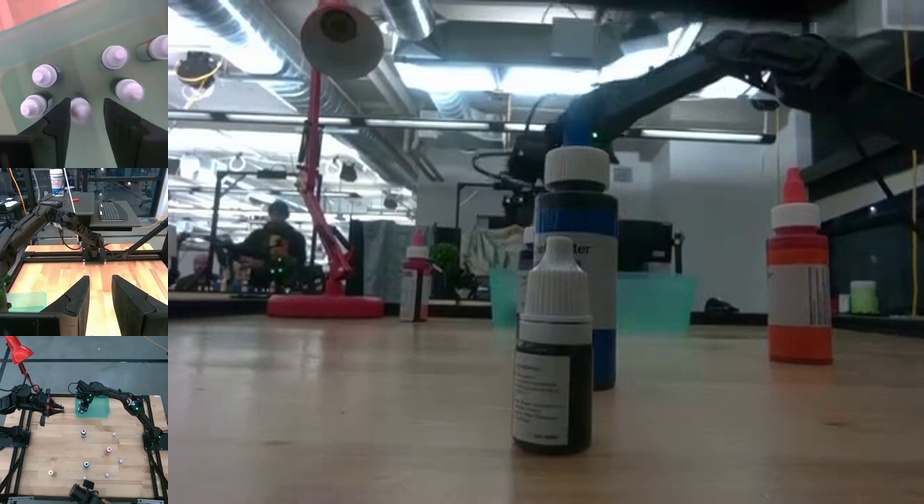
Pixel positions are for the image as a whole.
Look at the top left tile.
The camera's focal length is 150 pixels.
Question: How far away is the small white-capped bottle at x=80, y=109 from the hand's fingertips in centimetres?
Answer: 0.5

